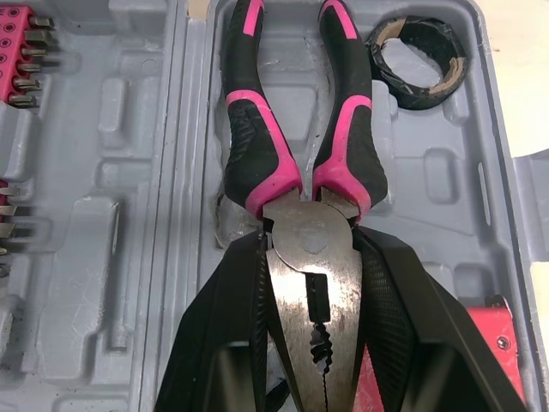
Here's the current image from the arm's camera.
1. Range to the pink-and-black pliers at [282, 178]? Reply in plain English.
Estimated at 9.5 centimetres.
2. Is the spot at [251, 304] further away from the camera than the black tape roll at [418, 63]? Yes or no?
No
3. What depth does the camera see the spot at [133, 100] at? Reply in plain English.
Maybe 15.2 centimetres.
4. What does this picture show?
A black gripper is positioned around a pair of pliers with pink and black handles in a grey plastic tool case.
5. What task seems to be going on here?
Picking up or placing pliers
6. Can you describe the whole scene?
An open grey plastic tool case with molded recesses fills most of the view, and pliers with pink and black handles lie between two black gripper fingers. A roll of black tape sits near the top right, and pink holders with metal bits are at the left edge. A red object is partly hidden behind the gripper at the lower right, and a pale surface shows beside the case.
